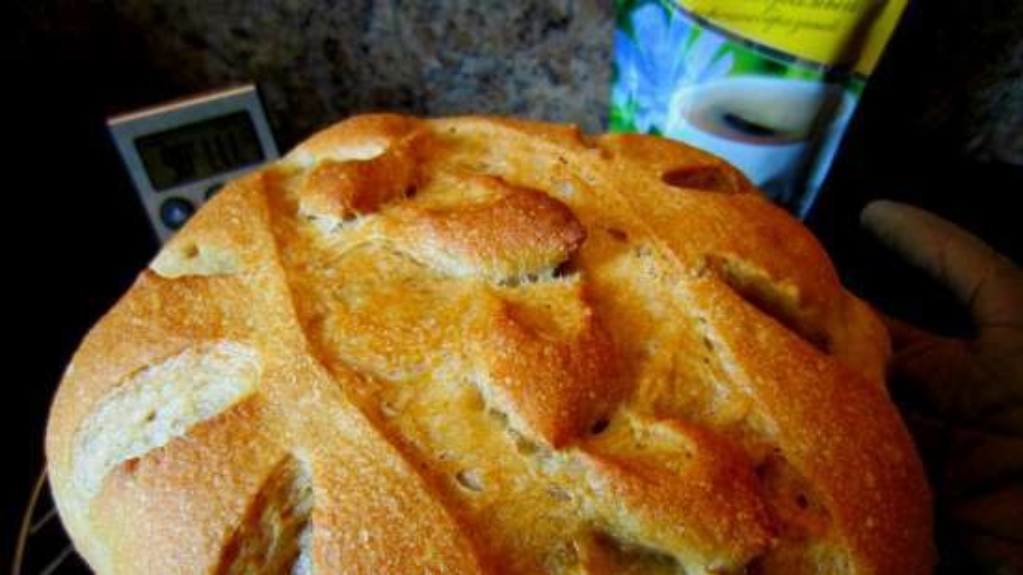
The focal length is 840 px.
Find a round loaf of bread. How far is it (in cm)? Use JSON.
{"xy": [486, 376], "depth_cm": 22.0}
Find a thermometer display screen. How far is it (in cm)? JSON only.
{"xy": [199, 149], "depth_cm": 35.8}
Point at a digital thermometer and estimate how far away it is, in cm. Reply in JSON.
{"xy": [192, 149], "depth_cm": 35.6}
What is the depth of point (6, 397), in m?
0.370
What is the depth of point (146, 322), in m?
0.245
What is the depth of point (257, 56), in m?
0.404
